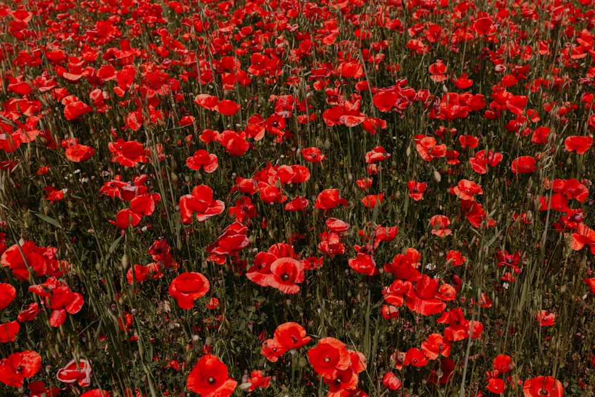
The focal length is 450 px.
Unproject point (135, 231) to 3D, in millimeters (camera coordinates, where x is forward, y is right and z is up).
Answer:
(2596, -926, -191)

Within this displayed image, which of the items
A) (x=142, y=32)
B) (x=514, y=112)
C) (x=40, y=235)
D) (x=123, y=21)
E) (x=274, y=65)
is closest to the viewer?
(x=40, y=235)

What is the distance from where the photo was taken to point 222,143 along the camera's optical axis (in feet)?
8.79

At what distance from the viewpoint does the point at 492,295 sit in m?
2.04

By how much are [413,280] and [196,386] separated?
3.10ft

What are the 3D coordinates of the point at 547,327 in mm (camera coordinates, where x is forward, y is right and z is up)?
(2141, 1183, -608)

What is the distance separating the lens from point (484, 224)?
2162 mm

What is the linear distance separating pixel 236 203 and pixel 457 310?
1.20m

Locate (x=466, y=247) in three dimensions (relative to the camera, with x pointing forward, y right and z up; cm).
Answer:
(253, 95, -27)

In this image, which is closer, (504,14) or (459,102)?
(459,102)

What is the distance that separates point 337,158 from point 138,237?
1.39m

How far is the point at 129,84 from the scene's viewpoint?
3.30 m

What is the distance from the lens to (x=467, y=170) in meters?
2.96

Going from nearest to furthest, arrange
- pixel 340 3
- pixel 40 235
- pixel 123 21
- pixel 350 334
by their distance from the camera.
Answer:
pixel 350 334
pixel 40 235
pixel 340 3
pixel 123 21

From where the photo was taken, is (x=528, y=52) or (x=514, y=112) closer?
(x=514, y=112)

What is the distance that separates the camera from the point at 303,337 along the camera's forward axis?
173 cm

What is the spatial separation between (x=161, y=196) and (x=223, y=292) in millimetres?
741

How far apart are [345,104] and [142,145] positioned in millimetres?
1279

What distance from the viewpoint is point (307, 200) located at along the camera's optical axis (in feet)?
8.08

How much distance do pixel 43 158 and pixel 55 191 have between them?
35 cm

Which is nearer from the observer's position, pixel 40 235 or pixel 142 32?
pixel 40 235

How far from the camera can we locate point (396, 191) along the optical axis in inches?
105

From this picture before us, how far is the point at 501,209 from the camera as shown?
2.54m
